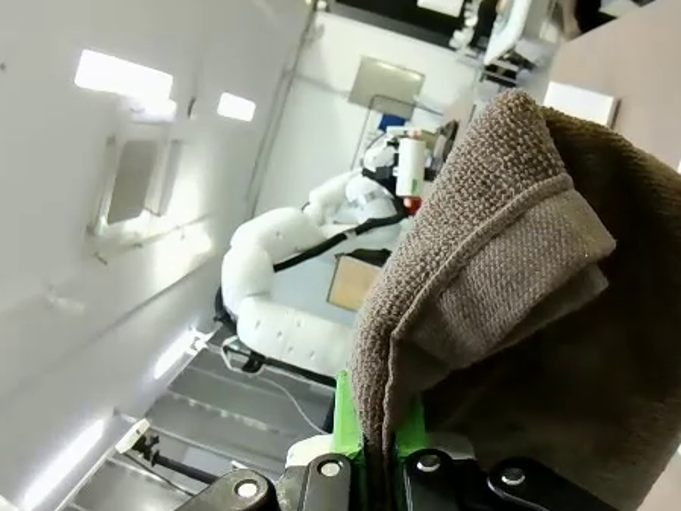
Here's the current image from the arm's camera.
From this vantage point, how far off is the spot at column 382, row 496?
=> 0.11 m.
Estimate how far from the lens the spot at column 169, row 372 is.
=> 4.57 m.
Which one is more in the foreground, the spot at column 40, row 129 or the brown cloth at column 540, row 304?
=> The brown cloth at column 540, row 304.
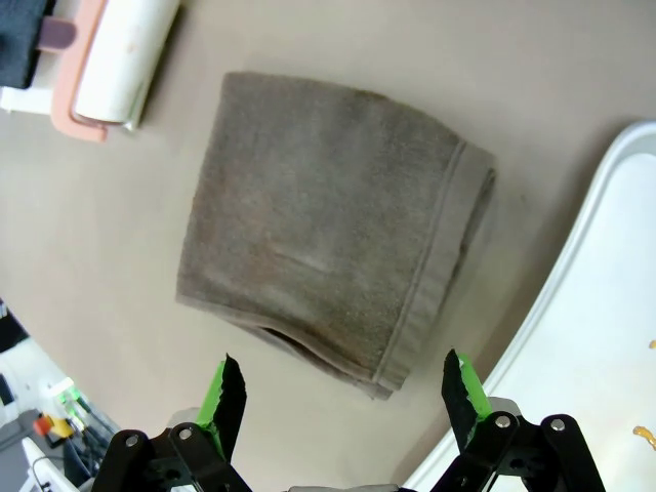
From this vantage point, how far off is the towel at column 317, row 235?
=> 0.22 m.
Estimate how far from the lens the spot at column 83, row 411 is.
=> 0.56 m.
Which one is more in the foreground, the spot at column 428, row 209 or the spot at column 372, row 462?
=> The spot at column 428, row 209.
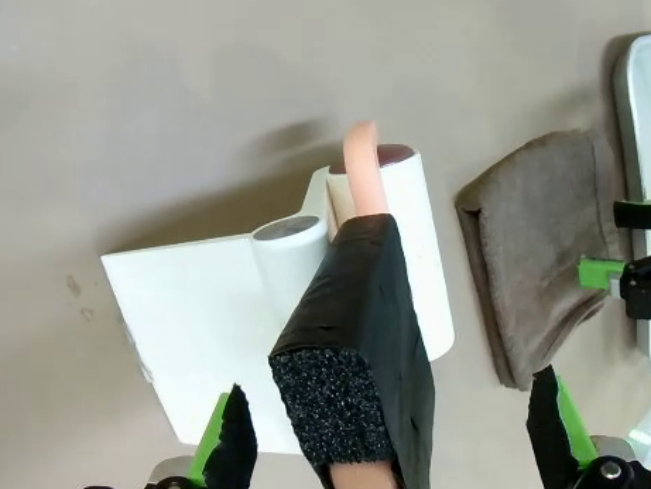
From this vantage point, how far off is the spot at column 20, row 291?
=> 0.20 m.
Estimate how far from the lens the spot at column 592, row 215 is.
=> 0.39 m.
Which one is more in the foreground, the spot at column 359, row 276 or the roller handle at column 355, row 378?
=> The roller handle at column 355, row 378.
